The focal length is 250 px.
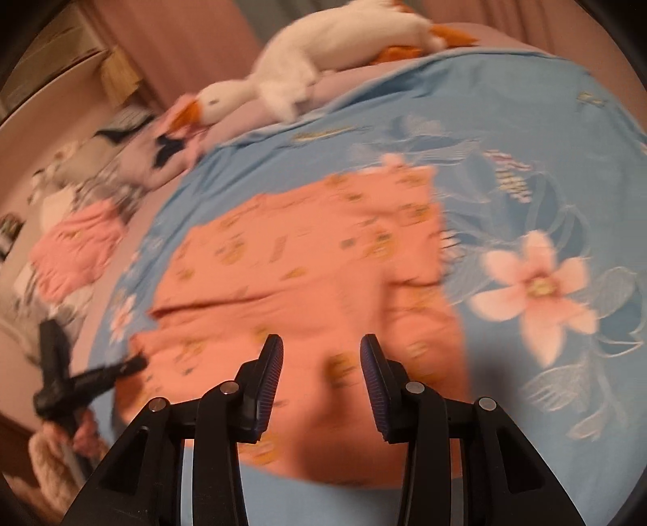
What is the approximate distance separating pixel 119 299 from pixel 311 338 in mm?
483

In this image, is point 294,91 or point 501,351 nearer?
point 501,351

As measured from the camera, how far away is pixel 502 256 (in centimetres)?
16.0

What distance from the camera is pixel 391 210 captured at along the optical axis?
21.4cm

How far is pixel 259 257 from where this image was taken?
262 mm

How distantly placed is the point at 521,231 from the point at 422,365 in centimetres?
14.4

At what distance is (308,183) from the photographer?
0.318 m

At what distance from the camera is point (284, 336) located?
200mm

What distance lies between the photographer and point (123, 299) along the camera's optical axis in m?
0.401

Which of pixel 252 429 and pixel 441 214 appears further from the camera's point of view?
pixel 441 214

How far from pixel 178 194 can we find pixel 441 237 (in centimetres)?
61.7

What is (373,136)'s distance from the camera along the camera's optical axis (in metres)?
0.331

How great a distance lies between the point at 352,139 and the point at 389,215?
0.212 meters

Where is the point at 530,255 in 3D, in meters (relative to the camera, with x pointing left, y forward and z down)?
(-0.166, 0.148, -0.019)

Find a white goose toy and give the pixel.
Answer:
(323, 61)

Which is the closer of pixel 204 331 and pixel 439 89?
pixel 204 331

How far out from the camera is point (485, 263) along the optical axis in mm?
165

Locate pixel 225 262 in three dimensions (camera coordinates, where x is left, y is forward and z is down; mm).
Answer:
(115, 282, -19)
